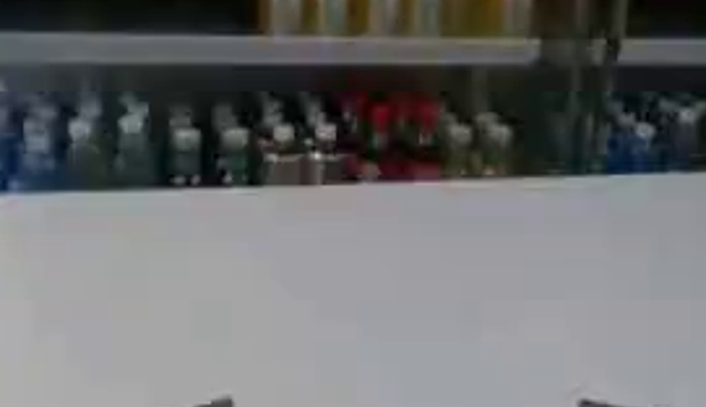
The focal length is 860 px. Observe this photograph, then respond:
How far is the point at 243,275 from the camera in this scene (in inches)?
17.10

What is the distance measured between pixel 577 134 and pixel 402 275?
0.937 metres

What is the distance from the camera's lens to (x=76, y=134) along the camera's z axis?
1.237 metres

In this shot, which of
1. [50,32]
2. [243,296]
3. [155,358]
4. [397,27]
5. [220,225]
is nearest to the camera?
[155,358]

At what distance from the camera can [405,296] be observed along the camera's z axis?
42.4 centimetres

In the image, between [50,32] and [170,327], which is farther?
[50,32]

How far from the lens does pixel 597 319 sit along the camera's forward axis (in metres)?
0.413

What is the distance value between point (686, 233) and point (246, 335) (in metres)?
0.285

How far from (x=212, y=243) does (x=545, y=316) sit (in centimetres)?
17.9

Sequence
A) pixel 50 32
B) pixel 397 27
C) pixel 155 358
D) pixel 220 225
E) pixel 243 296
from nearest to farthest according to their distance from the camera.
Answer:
pixel 155 358, pixel 243 296, pixel 220 225, pixel 50 32, pixel 397 27

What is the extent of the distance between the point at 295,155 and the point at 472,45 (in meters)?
0.318

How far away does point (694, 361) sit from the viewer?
38.3 centimetres

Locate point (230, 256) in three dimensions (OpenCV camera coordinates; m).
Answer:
(-0.064, 0.028, 0.452)

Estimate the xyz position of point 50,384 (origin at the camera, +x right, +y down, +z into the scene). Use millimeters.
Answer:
(-119, 71, 339)

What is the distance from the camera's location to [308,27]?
1284 mm

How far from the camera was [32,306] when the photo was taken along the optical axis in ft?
1.290

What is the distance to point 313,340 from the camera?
38.1 centimetres

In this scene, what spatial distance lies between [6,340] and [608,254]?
31.5cm

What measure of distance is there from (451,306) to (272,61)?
0.900 metres

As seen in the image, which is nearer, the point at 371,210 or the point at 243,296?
the point at 243,296

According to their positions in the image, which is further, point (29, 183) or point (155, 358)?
point (29, 183)

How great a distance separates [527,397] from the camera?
0.350 metres

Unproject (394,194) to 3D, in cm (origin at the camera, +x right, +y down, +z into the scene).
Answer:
(2.6, -0.6, 54.7)
